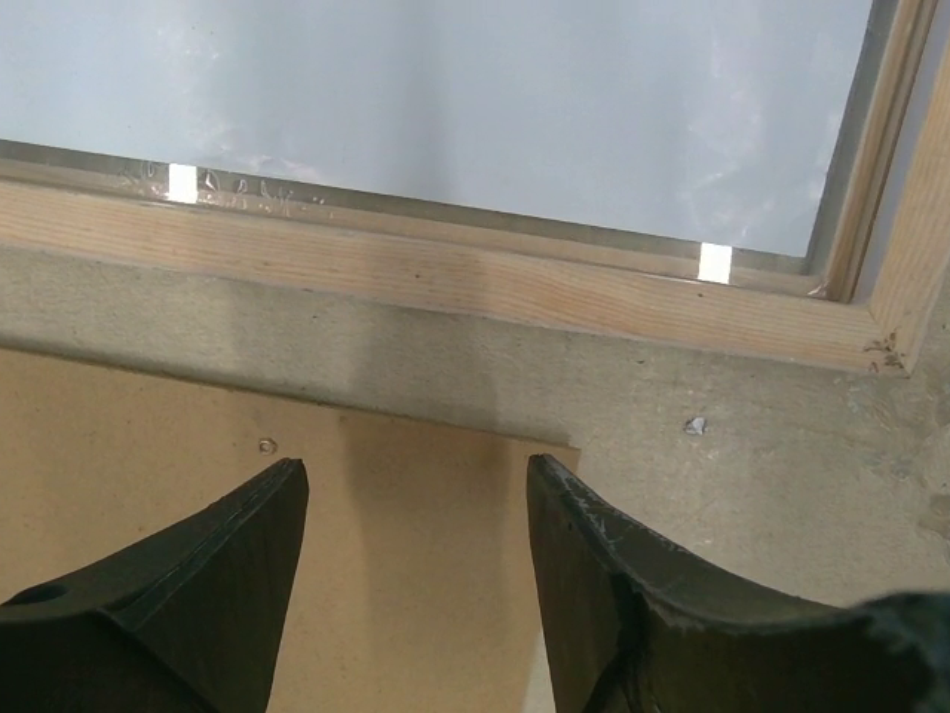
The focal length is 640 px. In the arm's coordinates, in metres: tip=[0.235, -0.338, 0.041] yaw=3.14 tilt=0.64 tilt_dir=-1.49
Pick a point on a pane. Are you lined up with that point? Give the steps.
Pane: pixel (639, 118)
Spot straight below the gripper: (427, 436)
Error right in the picture ≈ 0.051 m
Error up in the picture ≈ 0.081 m
Picture right, in the arm's axes = (cos(yaw), sin(yaw)) = (cos(3.14), sin(3.14)) = (-1.000, 0.002)
Picture up, in the arm's axes = (-sin(yaw), cos(yaw)) = (-0.002, -1.000)
Move = error right × picture right + error up × picture up = 0.051 × (-1.000, 0.002) + 0.081 × (-0.002, -1.000) = (-0.051, -0.081) m
Target = tip + move = (0.235, -0.338) + (-0.051, -0.081) = (0.184, -0.419) m
Length of the move = √((-0.051)² + (-0.081)²) = 0.096 m
Lined up (within 0.02 m)? 0.096 ≥ 0.02, so no
